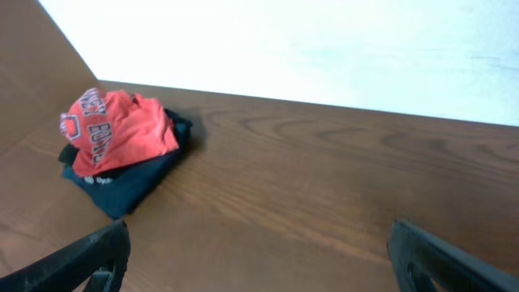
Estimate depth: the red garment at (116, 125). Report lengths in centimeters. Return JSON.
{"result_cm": 56.2}
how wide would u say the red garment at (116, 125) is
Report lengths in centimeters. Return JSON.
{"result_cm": 19.6}
